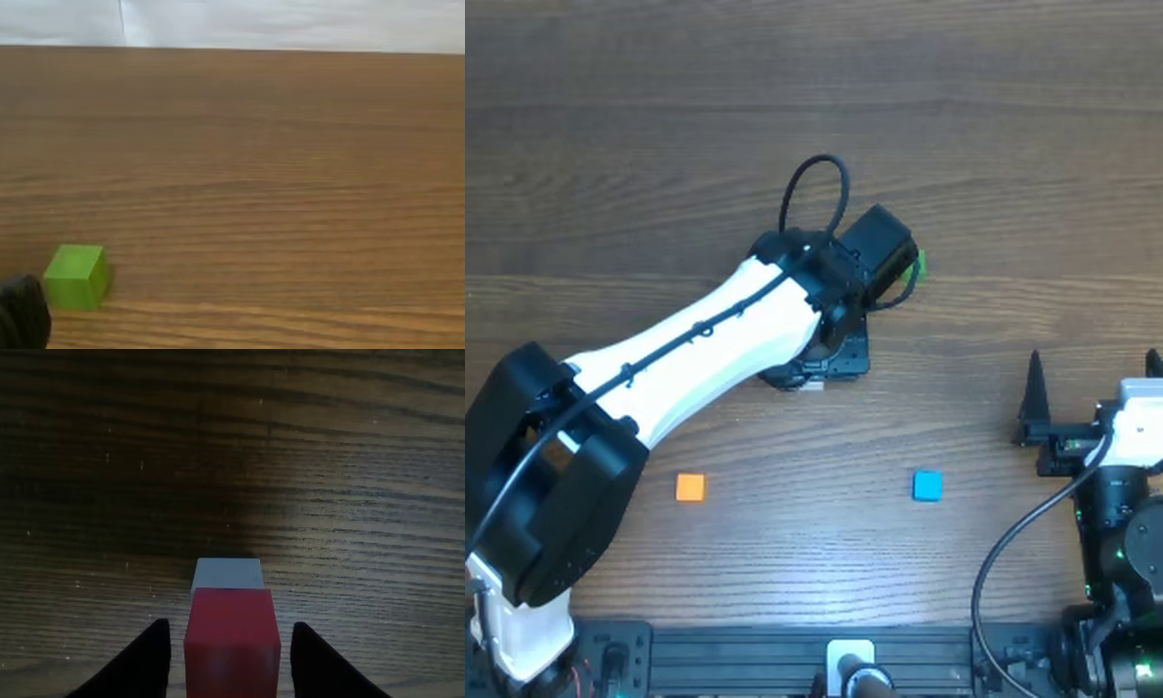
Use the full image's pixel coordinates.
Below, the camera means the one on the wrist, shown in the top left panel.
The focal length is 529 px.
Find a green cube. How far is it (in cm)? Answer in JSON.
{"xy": [76, 279], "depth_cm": 30.2}
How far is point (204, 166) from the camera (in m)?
0.438
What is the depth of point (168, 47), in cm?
64.9
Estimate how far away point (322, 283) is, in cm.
33.2
